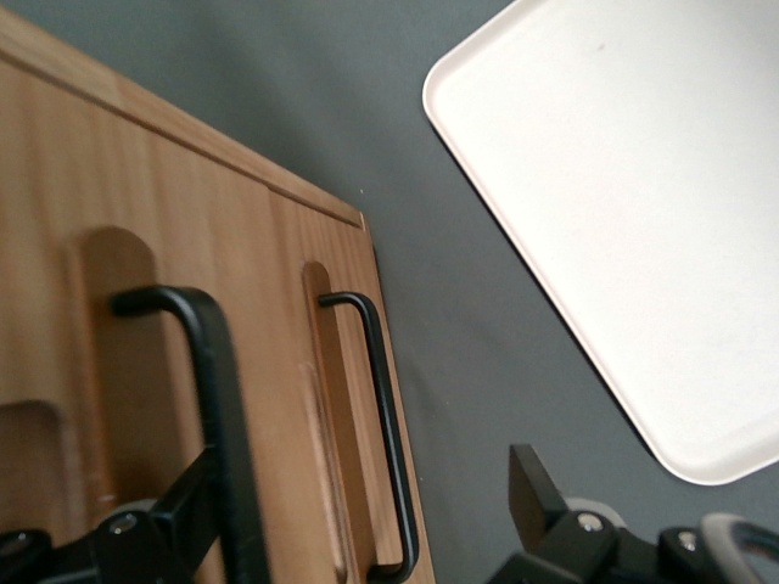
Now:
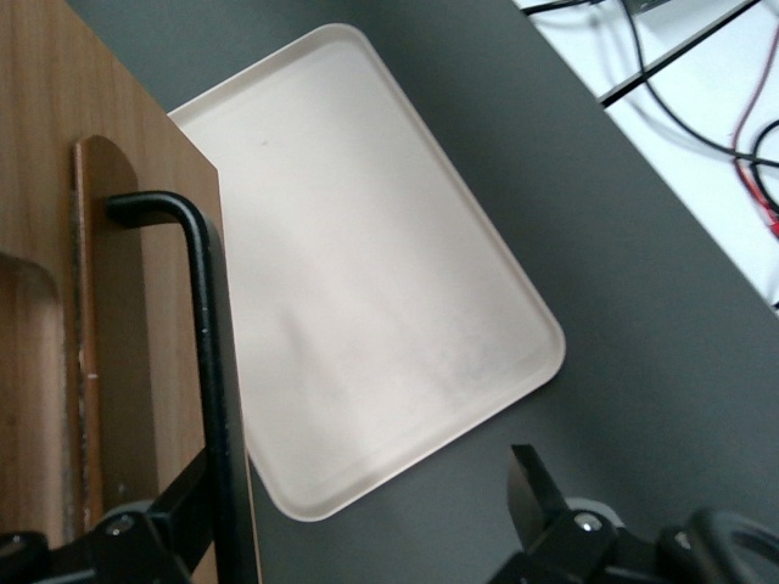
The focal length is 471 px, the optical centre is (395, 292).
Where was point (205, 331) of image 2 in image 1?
moved
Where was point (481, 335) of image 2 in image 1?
out of view
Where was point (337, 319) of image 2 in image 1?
[718, 255]
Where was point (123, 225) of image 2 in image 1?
moved
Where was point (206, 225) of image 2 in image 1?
moved
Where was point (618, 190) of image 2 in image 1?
out of view
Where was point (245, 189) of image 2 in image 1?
[582, 107]
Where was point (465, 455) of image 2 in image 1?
out of view
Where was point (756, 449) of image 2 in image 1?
out of view
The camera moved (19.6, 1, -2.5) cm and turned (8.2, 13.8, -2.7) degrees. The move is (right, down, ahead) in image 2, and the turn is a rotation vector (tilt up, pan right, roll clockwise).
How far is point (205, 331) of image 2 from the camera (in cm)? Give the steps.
Match in image 1: it moved, so can't triangulate
Depth by eye: about 13.1 cm
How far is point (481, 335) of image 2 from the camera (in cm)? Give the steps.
Match in image 1: out of view, so can't triangulate
Depth by eye: about 39.8 cm
